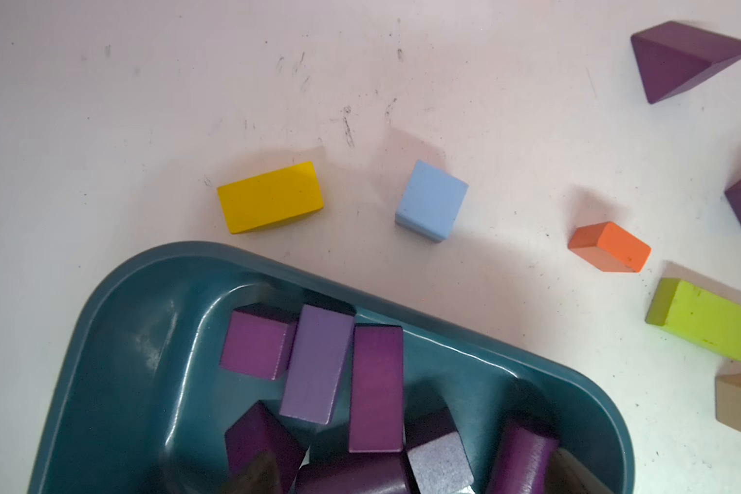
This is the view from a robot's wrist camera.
Q1. On a round trip from its current spot to the purple brick seen at column 325, row 328 and back, does the gripper's outbound leg head left in the camera view?
A1. yes

Q2. Which edge of the image, left or right, is the purple brick seen at column 325, row 328 closer to than the gripper is?
A2. left

